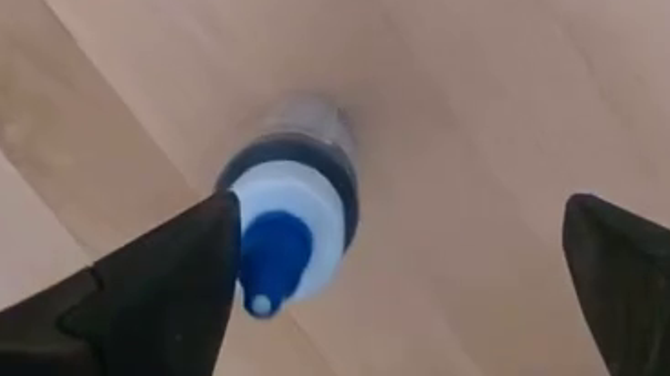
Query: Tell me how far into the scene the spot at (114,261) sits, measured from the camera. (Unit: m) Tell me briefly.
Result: The spot at (114,261) is at a depth of 0.079 metres.
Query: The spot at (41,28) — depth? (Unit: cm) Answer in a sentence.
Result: The camera sees the spot at (41,28) at a depth of 19.5 centimetres.
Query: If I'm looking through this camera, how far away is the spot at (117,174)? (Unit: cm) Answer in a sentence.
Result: From the viewpoint of this photo, the spot at (117,174) is 20.8 centimetres away.
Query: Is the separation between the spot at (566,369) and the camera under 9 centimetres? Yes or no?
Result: No.
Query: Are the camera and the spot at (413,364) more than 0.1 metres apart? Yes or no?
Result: Yes.
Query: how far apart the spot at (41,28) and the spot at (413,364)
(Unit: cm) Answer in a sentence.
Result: In the real scene, the spot at (41,28) and the spot at (413,364) are separated by 17.8 centimetres, point to point.
